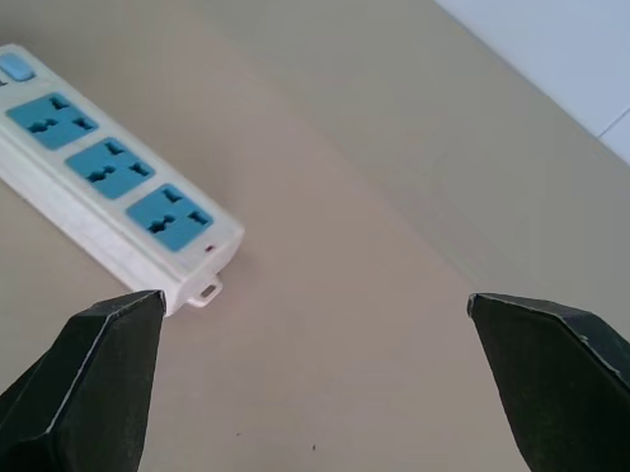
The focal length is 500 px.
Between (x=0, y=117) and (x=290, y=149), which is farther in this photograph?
(x=290, y=149)

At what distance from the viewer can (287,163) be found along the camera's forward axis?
1.153 ft

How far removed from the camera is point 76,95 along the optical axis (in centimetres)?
25.4

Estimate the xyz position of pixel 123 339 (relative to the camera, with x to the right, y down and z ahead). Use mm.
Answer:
(-30, 16, 76)

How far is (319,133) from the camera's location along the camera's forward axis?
0.38 meters

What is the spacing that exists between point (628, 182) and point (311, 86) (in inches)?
13.02

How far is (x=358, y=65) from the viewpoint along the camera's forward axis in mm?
442

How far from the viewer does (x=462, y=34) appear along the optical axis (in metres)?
0.54

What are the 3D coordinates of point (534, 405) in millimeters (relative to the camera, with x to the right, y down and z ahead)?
(35, 28, 82)

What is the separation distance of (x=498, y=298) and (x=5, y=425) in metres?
0.08

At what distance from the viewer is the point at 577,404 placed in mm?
72

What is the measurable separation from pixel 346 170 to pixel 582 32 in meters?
0.31

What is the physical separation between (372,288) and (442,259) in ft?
0.23

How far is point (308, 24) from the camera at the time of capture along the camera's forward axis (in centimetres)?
44.1

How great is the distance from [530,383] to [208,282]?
192mm

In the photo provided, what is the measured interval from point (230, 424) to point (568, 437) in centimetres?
18.1

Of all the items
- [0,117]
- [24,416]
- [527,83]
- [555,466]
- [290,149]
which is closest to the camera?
[24,416]

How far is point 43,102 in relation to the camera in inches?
9.51

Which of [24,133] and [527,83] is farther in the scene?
[527,83]

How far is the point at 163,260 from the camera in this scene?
22.0 centimetres

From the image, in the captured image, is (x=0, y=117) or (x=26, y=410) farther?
(x=0, y=117)

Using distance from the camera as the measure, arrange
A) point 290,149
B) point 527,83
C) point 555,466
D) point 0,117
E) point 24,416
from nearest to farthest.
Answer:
point 24,416 < point 555,466 < point 0,117 < point 290,149 < point 527,83

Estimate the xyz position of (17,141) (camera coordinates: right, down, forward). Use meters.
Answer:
(-0.137, -0.044, 0.222)
